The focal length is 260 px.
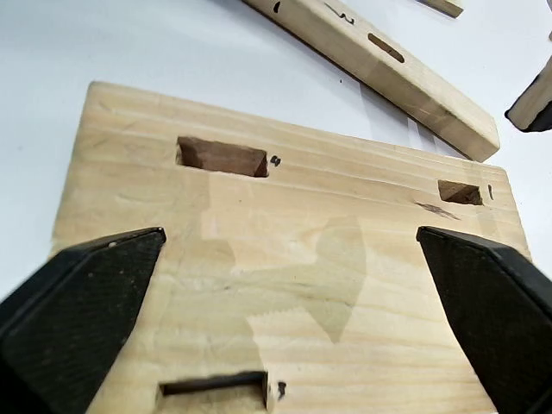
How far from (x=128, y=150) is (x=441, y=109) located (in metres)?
0.198

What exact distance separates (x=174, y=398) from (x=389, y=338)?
0.272 feet

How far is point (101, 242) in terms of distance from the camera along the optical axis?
7.1cm

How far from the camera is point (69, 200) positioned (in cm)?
9.3

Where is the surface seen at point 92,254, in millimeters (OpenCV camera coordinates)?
(-48, 8, 65)

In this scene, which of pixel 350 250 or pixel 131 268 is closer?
pixel 131 268

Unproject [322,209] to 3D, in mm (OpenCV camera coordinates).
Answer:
(16, -5, 121)

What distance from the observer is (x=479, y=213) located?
5.91 inches

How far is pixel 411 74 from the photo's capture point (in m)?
0.183

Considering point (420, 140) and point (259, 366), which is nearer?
point (259, 366)

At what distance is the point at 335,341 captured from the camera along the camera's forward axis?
0.336 feet

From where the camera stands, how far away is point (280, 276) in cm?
10.5

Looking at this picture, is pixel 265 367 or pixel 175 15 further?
pixel 175 15

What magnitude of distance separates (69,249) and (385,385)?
115 millimetres

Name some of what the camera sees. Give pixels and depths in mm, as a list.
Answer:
- board (284, 216): 114 mm

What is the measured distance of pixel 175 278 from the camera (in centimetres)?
9.4

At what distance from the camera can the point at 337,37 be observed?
0.173 metres

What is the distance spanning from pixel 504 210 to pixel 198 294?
17.6 centimetres
